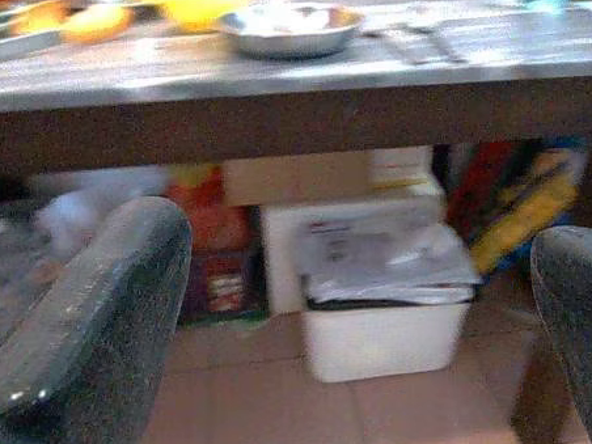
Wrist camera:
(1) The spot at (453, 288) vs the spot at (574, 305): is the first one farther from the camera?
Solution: Yes.
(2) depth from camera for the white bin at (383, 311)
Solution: 963 millimeters.
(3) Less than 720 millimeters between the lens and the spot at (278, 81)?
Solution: Yes.
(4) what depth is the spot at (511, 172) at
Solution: 1051 millimeters.
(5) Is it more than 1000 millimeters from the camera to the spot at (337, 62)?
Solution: No.
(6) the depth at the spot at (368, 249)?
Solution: 1022 millimeters.
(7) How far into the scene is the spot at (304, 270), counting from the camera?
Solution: 984 millimeters.
